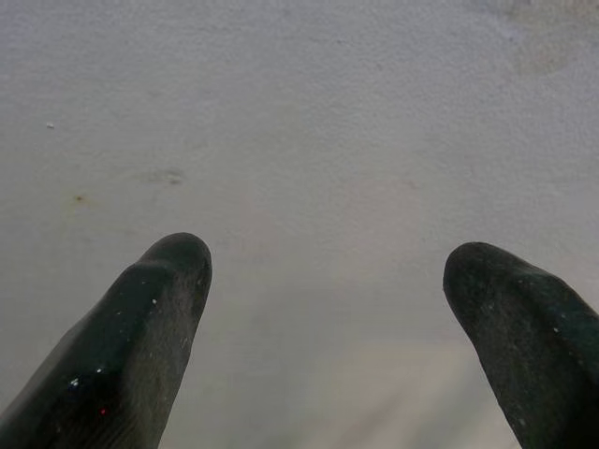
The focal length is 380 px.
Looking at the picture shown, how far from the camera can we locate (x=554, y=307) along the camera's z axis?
6.9 centimetres

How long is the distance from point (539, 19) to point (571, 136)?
0.299 feet

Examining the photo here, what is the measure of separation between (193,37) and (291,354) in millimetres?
332

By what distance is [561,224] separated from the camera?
1.062 feet

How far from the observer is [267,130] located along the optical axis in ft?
0.90

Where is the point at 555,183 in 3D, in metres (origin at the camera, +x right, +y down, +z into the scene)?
(0.200, -0.032, 0.300)

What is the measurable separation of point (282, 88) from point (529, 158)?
0.19 m

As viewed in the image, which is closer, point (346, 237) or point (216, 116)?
point (216, 116)

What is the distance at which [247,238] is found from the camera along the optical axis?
0.33 metres

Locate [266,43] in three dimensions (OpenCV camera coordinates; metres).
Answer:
(-0.023, -0.114, 0.240)

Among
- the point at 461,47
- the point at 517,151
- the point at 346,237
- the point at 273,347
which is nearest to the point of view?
the point at 461,47

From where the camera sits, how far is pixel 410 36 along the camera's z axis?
237 mm

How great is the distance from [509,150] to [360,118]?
0.12 meters

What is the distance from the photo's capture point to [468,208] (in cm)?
31.2

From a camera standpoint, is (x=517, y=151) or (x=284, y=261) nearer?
(x=517, y=151)

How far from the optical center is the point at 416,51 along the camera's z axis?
0.24 m

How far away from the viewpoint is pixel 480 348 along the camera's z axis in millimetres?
88

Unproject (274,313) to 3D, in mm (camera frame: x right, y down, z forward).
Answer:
(-28, 91, 391)

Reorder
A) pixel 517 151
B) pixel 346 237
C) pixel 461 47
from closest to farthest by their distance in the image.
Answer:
pixel 461 47
pixel 517 151
pixel 346 237

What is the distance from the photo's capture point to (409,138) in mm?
277

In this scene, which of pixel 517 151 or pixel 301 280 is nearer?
pixel 517 151

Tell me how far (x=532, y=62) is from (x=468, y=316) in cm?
22.6

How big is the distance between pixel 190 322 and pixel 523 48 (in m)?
0.26
